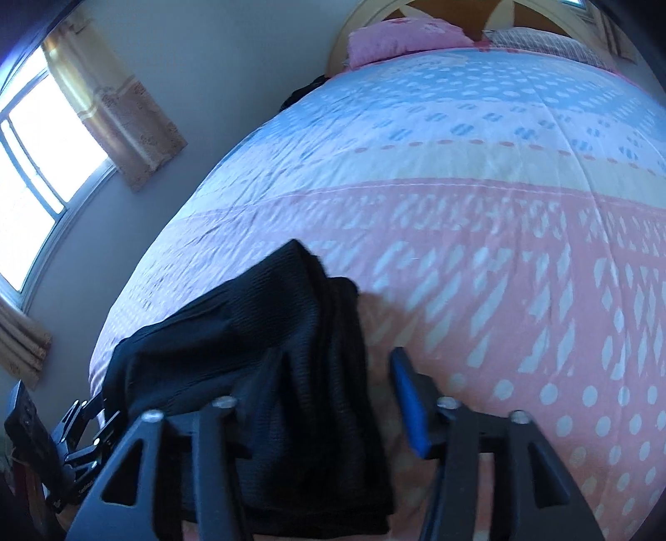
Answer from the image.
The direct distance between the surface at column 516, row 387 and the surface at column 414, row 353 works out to 5 cm.
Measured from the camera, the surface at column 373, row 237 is 18 cm away.
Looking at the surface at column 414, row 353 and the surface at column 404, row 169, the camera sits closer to the surface at column 414, row 353.
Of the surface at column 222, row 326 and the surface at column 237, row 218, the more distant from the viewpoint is the surface at column 237, row 218.
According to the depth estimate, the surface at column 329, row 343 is 12 cm from the camera.
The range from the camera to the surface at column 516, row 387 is 9 cm.
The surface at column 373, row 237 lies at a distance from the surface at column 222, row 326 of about 12 cm.
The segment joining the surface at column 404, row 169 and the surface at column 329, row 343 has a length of 17 cm.
